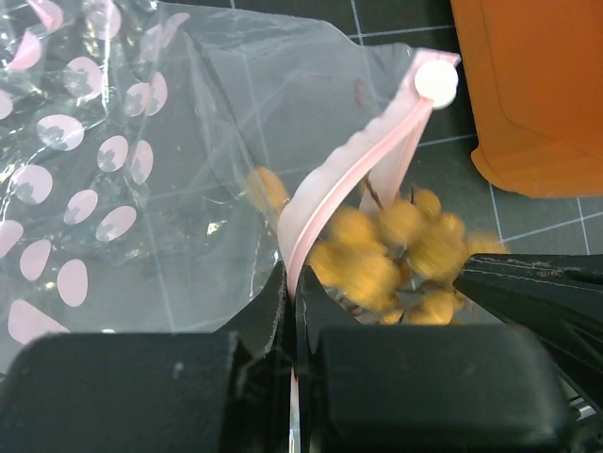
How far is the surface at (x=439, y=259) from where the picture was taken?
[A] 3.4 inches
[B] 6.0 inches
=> [B] 6.0 inches
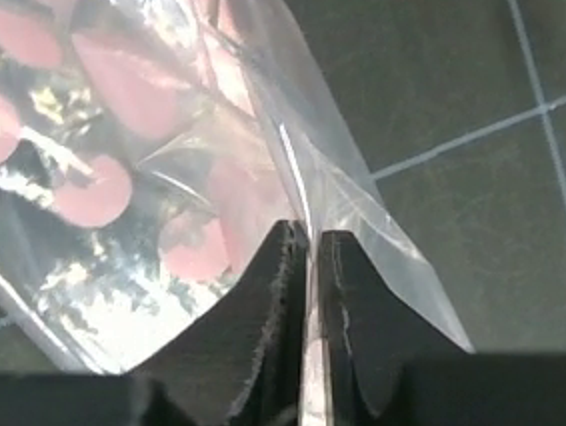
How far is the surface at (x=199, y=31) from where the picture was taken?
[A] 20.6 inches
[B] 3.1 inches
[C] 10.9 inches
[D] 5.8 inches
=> [C] 10.9 inches
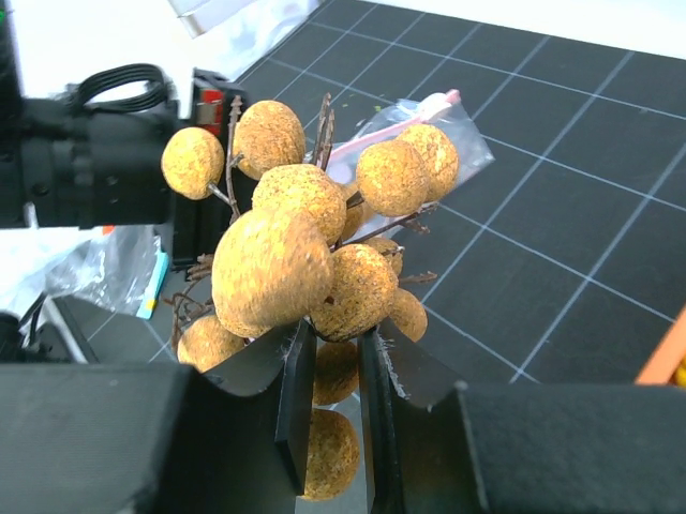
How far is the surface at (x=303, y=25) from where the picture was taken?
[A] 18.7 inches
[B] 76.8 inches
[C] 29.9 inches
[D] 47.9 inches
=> [C] 29.9 inches
